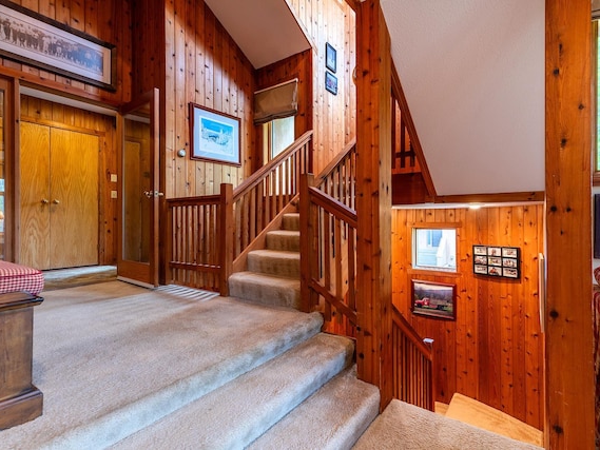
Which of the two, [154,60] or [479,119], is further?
[154,60]

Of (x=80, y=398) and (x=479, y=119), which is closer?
(x=80, y=398)

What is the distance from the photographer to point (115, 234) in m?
5.04

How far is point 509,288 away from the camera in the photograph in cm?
411

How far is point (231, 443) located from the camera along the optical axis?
119 centimetres

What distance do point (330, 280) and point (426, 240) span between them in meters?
3.05

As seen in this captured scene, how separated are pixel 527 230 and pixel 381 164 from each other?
338 centimetres

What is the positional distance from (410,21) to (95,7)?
375 centimetres

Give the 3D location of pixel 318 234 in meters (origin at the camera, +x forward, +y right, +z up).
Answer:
(2.39, 0.15, -0.07)

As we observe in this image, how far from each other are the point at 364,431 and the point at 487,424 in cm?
346

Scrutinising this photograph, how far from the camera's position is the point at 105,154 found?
196 inches

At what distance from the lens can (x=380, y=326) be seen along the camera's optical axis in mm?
1727

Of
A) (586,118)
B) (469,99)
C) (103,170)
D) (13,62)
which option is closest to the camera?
(586,118)

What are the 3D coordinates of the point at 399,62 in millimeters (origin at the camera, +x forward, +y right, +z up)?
(2035, 646, 1056)

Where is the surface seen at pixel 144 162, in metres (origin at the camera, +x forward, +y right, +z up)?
(3.54, -1.71, 0.69)

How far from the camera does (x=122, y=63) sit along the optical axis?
3.85m

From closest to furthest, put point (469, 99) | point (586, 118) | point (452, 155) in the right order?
point (586, 118) → point (469, 99) → point (452, 155)

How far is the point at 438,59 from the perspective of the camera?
6.18ft

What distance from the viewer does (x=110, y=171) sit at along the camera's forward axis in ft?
16.3

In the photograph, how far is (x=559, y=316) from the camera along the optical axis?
1.15m

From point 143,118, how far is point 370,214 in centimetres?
302

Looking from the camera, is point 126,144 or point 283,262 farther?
point 126,144

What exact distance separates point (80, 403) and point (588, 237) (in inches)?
78.0
